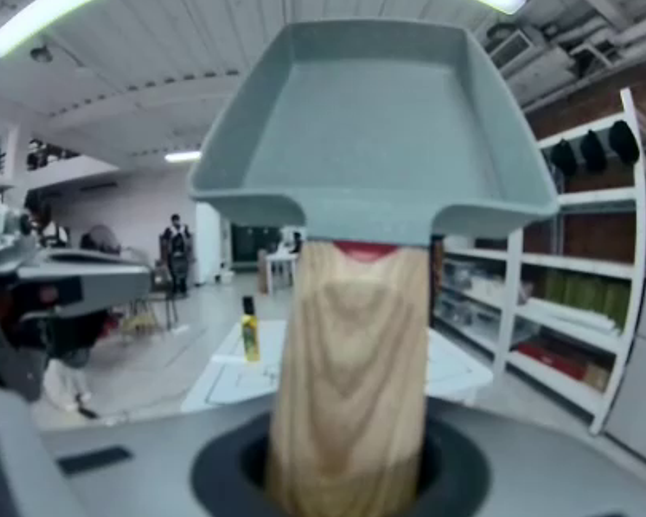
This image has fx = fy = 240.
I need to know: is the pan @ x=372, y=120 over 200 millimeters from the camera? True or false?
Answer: False.
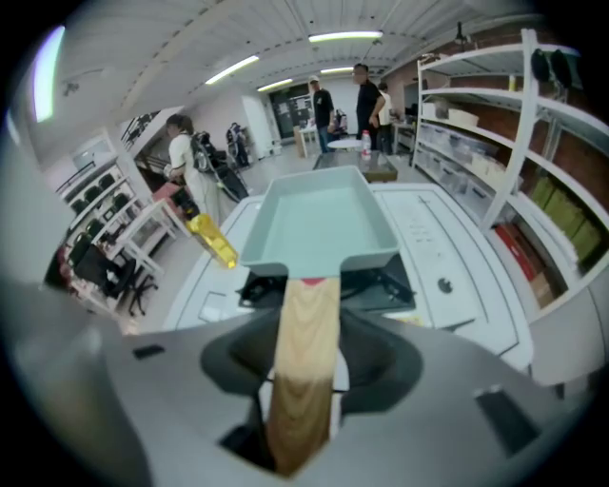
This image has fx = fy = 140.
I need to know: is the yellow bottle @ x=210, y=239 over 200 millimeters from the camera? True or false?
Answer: True.
